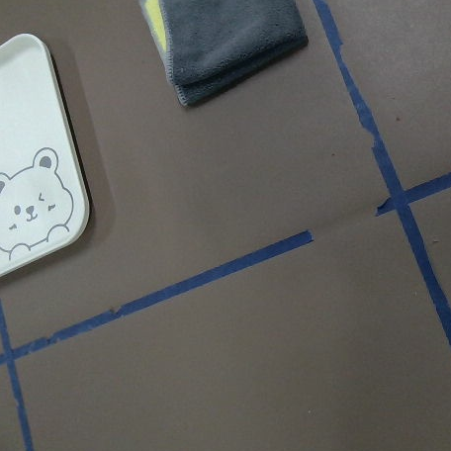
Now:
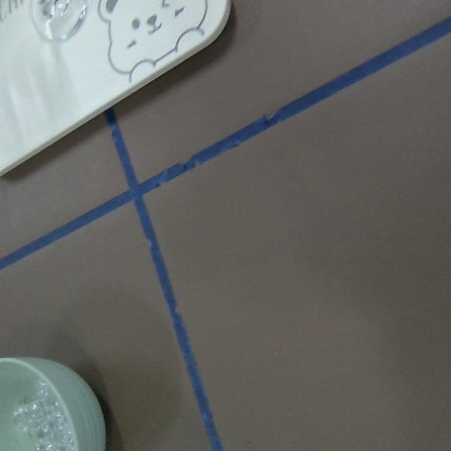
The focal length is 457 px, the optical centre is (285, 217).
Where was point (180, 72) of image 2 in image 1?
[50, 258]
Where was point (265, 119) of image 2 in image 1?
[112, 311]
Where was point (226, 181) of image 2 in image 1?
[80, 359]
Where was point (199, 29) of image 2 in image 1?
[65, 226]
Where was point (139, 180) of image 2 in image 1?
[12, 346]
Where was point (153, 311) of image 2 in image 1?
out of view
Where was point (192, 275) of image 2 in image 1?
[49, 437]
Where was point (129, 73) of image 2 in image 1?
[9, 252]
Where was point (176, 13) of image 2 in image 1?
[49, 208]
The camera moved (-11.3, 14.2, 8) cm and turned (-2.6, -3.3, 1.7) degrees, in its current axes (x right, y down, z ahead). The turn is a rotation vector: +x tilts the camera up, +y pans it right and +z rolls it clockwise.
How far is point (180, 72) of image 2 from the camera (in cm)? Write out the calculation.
Same point in image 1: (50, 258)
Lens distortion: small
Corrected for the turn = (50, 258) rotated by (2.6, 3.3, -1.7) degrees = (84, 243)
Parallax in y = 243 - 72 = 171 px
Pixels from centre = 243 - 217 = 26 px
Depth = (focal length * move down - pixels from centre * move ahead) / parallax = (457 * 14.2 - 26 * 8) / 171 = (6489.4 - 208) / 171 = 6281.4 / 171 = 36.7 cm
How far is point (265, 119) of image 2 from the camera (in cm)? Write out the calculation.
Same point in image 1: (112, 311)
Lens distortion: small
Corrected for the turn = (112, 311) rotated by (2.6, 3.3, -1.7) degrees = (145, 293)
Parallax in y = 293 - 119 = 174 px
Pixels from centre = 293 - 217 = 76 px
Depth = (focal length * move down - pixels from centre * move ahead) / parallax = (457 * 14.2 - 76 * 8) / 174 = (6489.4 - 608) / 174 = 5881.4 / 174 = 33.8 cm
